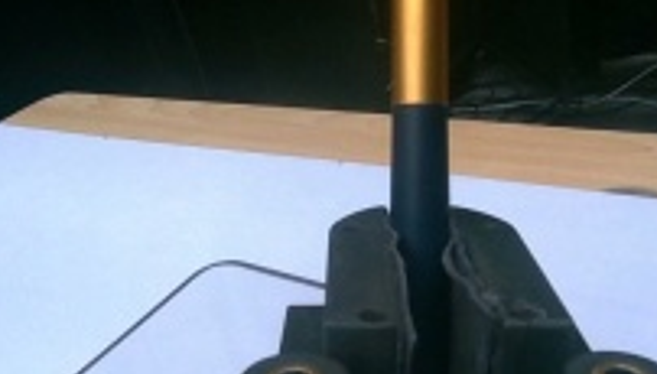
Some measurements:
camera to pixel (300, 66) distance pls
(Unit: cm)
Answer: 165.0 cm
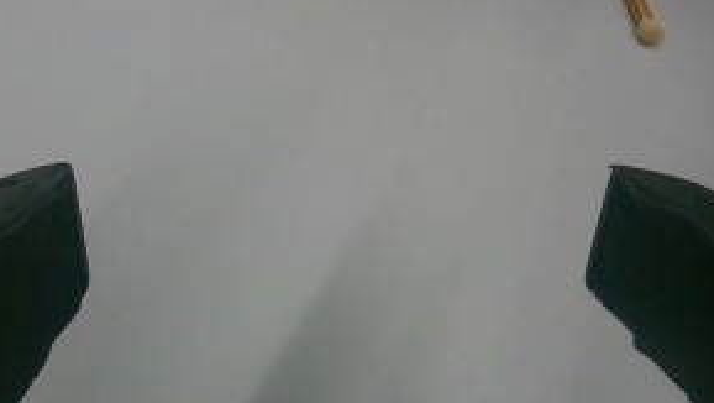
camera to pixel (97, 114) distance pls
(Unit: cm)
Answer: 19.2 cm
